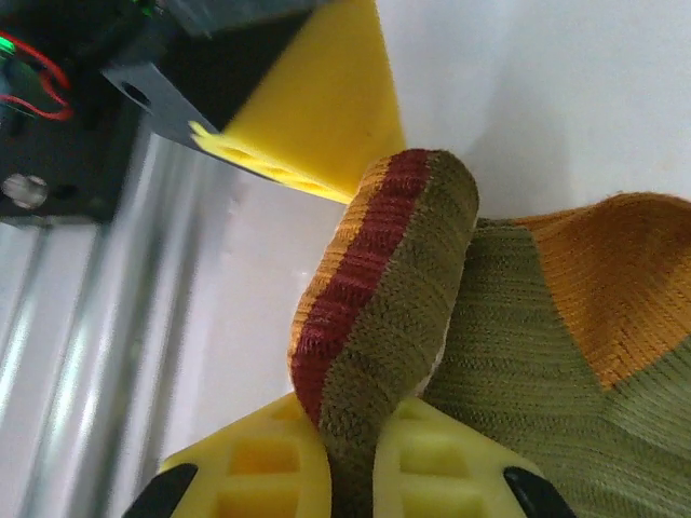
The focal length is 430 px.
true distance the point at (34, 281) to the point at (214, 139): 13.3cm
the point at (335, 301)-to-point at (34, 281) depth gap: 9.0cm
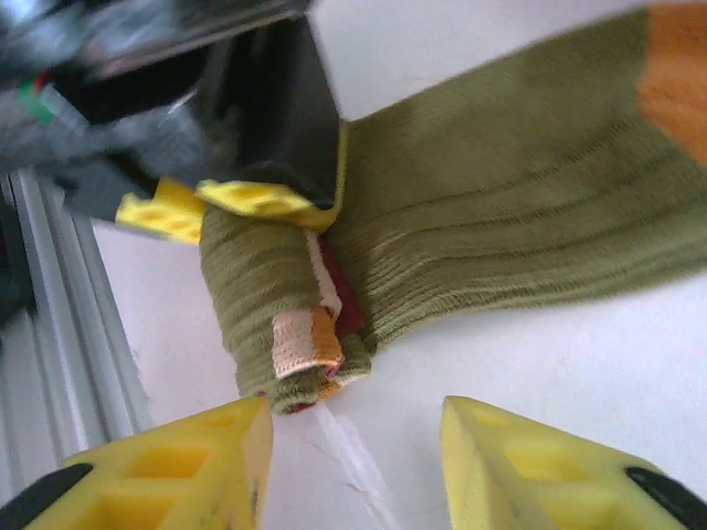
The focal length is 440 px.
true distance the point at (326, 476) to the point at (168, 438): 7.7cm
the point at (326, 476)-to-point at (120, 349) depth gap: 5.6cm
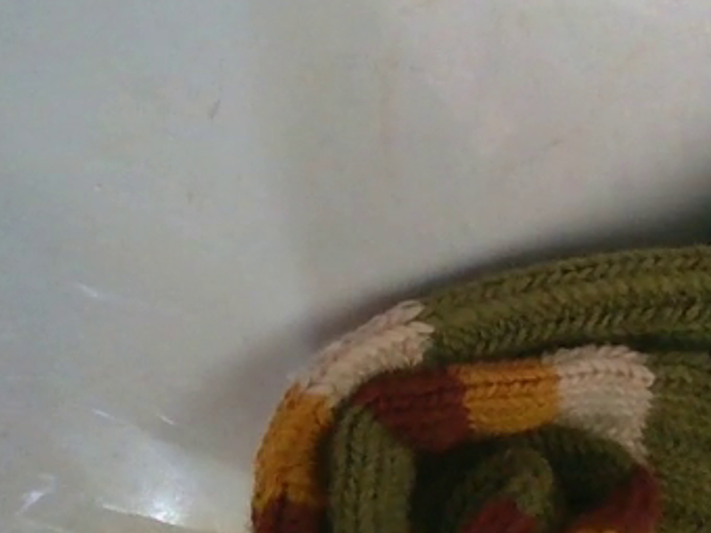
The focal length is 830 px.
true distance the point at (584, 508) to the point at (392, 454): 2.0cm
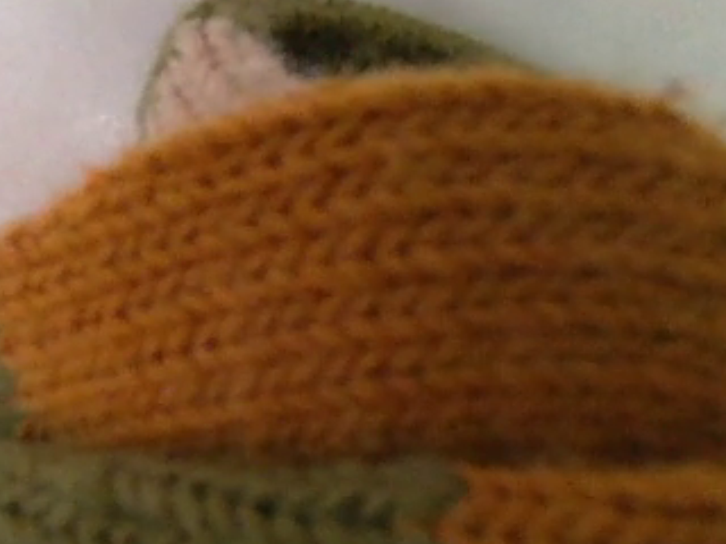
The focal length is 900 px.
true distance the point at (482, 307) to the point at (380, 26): 2.1cm
